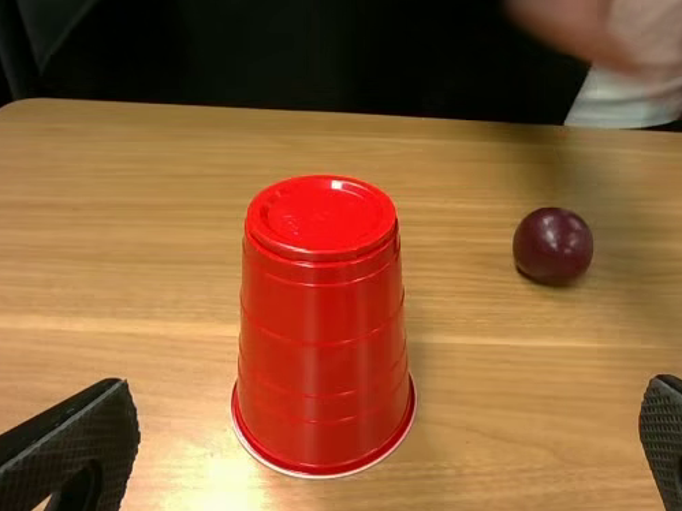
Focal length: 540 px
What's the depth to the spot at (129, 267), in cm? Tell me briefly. 37.2 cm.
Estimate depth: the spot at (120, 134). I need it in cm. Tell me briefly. Its depth is about 54.5 cm.
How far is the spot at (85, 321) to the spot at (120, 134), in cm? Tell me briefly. Looks like 27.6 cm.
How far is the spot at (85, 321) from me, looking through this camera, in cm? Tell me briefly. Around 33.0 cm.
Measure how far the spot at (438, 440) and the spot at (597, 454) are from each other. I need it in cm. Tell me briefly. Roughly 7.9 cm in a straight line.
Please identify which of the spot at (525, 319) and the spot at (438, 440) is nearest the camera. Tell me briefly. I'd say the spot at (438, 440).
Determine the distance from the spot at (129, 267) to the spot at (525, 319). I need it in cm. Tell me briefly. 26.4 cm or so.
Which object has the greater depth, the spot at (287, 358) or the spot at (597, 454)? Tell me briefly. That would be the spot at (597, 454).
